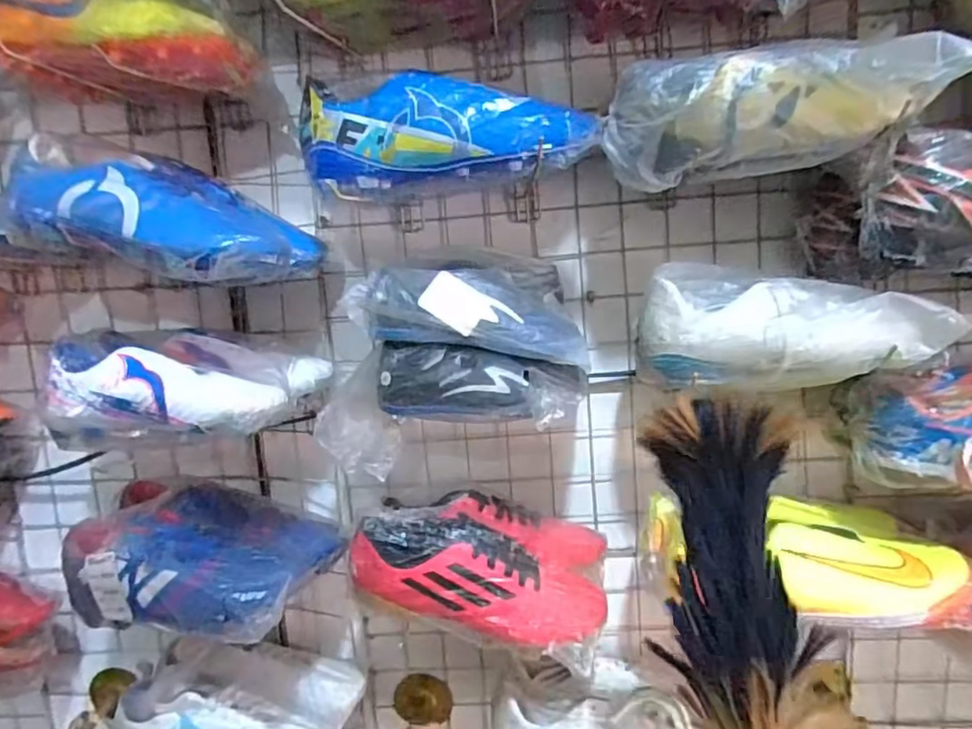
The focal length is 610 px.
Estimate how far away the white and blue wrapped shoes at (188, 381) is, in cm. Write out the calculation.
Edges: (44, 392), (328, 384)
Physical span: about 28.3 cm
Span in pixels = sqrt((328 - 44)^2 + (392 - 384)^2) = 284 px
Distance from the camera = focal length * physical span / span in pixels = 610 * 28.3 / 284 = 60.8 cm
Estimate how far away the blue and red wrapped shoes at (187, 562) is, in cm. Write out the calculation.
Edges: (65, 535), (332, 566)
Physical span: about 27.1 cm
Span in pixels = sqrt((332 - 65)^2 + (566 - 535)^2) = 269 px
Distance from the camera = focal length * physical span / span in pixels = 610 * 27.1 / 269 = 61.5 cm
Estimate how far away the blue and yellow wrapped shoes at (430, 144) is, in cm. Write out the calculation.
Edges: (300, 142), (600, 123)
Physical span: about 26.9 cm
Span in pixels = sqrt((600 - 300)^2 + (142 - 123)^2) = 301 px
Distance from the camera = focal length * physical span / span in pixels = 610 * 26.9 / 301 = 54.5 cm
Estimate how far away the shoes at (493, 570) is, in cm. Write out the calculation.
Edges: (355, 528), (606, 616)
Physical span: about 27.2 cm
Span in pixels = sqrt((606 - 355)^2 + (616 - 528)^2) = 266 px
Distance from the camera = focal length * physical span / span in pixels = 610 * 27.2 / 266 = 62.4 cm
